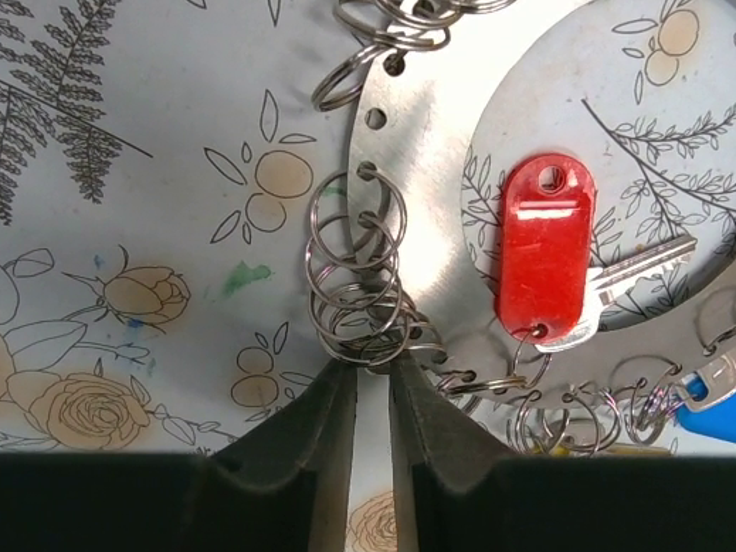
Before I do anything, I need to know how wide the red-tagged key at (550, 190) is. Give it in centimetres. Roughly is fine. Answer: Roughly 2 centimetres
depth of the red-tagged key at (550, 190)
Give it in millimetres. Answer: Roughly 135 millimetres
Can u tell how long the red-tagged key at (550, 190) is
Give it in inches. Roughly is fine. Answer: Roughly 2 inches
